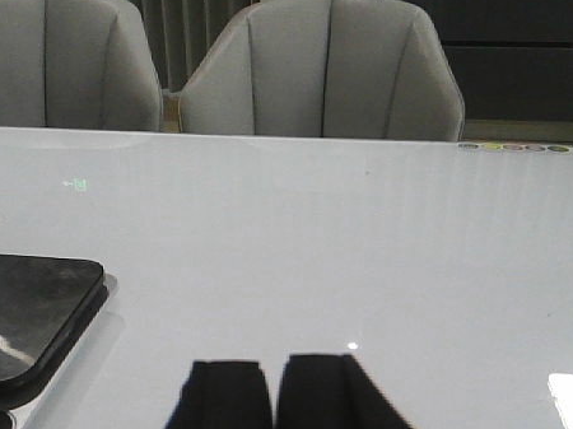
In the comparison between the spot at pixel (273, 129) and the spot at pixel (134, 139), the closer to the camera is the spot at pixel (134, 139).
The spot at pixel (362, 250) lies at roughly 56.9 centimetres from the camera.
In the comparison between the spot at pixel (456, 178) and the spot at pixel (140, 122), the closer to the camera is the spot at pixel (456, 178).
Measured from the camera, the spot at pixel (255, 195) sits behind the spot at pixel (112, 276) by 21.1 centimetres.
